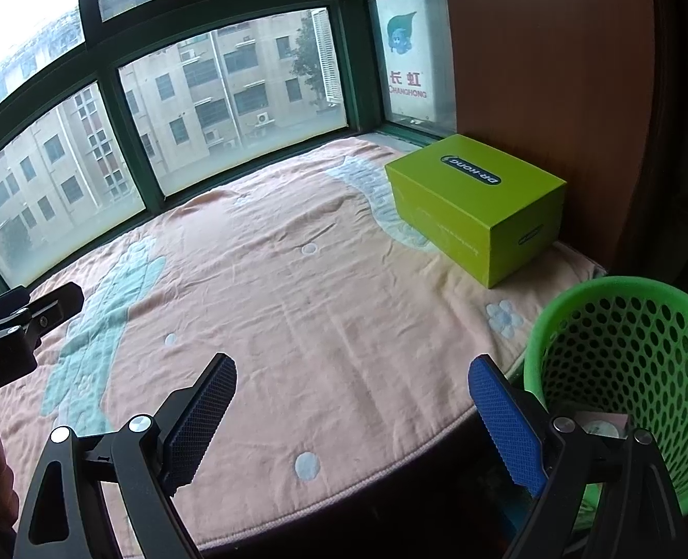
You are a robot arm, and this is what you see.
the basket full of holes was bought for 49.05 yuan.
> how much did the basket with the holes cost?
it cost 49.05 yuan.
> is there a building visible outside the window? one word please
yes
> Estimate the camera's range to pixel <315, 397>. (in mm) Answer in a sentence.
The distance from the camera to pixel <315, 397> comes out to 281 millimeters.
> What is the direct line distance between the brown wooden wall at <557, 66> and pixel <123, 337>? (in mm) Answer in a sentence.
In the real scene, the brown wooden wall at <557, 66> and pixel <123, 337> are separated by 681 millimeters, point to point.
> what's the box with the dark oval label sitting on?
the pink blanket
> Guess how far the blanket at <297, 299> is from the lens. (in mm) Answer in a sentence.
Relative to the camera, the blanket at <297, 299> sits at a depth of 386 millimeters.
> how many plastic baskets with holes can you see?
there's one plastic basket.
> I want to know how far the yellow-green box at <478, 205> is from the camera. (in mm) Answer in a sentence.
The range from the camera to the yellow-green box at <478, 205> is 306 millimeters.
